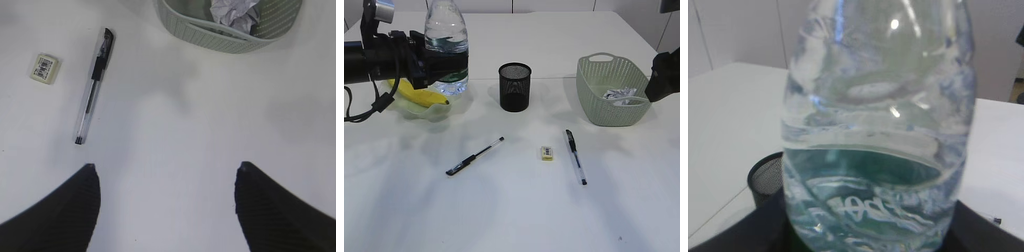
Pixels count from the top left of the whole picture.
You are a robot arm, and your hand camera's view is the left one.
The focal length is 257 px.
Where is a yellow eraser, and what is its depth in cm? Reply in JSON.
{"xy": [43, 69], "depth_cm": 31.4}
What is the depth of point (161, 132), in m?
0.34
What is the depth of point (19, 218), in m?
0.08
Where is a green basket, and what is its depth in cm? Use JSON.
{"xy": [220, 39], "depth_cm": 27.8}
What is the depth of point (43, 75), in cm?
31.3
